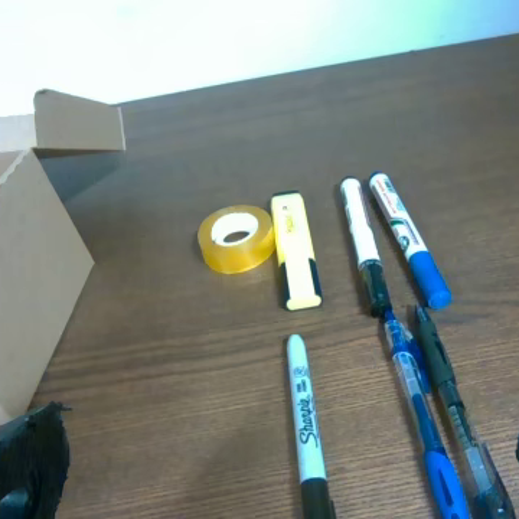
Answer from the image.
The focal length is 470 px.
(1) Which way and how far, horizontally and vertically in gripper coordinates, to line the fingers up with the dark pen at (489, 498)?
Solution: Right: 8.4cm; down: 10.9cm.
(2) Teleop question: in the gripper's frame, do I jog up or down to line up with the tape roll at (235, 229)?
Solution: Down.
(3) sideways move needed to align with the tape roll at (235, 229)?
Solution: Left: 4.7cm.
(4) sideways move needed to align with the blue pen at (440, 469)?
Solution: Right: 6.5cm.
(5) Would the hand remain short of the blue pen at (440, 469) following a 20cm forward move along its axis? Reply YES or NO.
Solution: NO.
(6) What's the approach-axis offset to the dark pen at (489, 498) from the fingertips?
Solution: Approx. 7.0cm.
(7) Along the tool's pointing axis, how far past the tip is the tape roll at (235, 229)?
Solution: Approx. 25.3cm.
